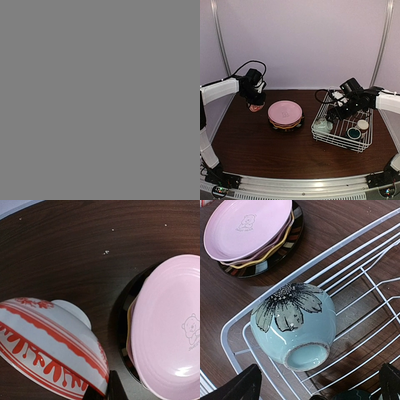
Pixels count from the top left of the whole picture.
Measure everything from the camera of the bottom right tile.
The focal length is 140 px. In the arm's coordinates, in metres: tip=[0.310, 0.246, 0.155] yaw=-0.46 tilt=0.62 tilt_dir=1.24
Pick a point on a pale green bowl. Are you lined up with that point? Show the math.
Pale green bowl: at (295, 321)
Going straight down, the gripper lands at: (325, 357)
Offset right in the image ≈ -0.028 m
Offset up in the image ≈ 0.042 m
Image right, in the arm's axes = (cos(yaw), sin(yaw)) = (cos(-0.46), sin(-0.46)) = (0.896, -0.444)
Image up, in the arm's axes = (-sin(yaw), cos(yaw)) = (0.444, 0.896)
Move = offset right × image right + offset up × image up = -0.028 × (0.896, -0.444) + 0.042 × (0.444, 0.896) = (-0.006, 0.050) m
New position = tip + move = (0.310, 0.246) + (-0.006, 0.050) = (0.304, 0.296) m
Length of the move = √((-0.006)² + 0.050²) = 0.050 m
Lined up (within 0.02 m)? 0.050 ≥ 0.02, so no
